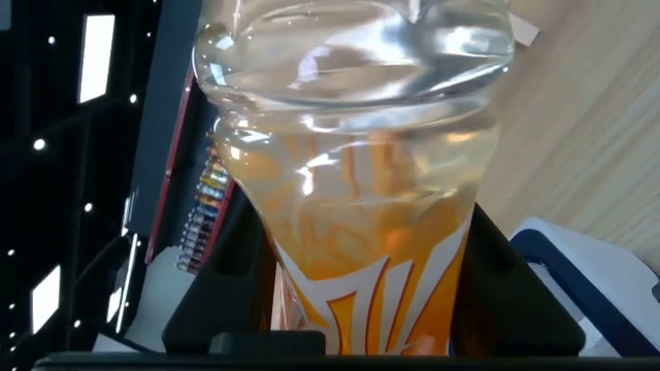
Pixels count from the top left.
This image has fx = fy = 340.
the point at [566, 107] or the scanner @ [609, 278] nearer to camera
It's the scanner @ [609, 278].

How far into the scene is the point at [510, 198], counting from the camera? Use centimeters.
Maybe 29.2 cm.

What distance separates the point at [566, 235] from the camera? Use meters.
0.159 m.

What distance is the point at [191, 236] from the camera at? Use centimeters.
The depth is 203.3 cm.

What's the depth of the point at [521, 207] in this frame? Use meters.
About 0.277 m.

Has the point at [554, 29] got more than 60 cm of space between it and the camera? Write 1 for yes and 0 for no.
0

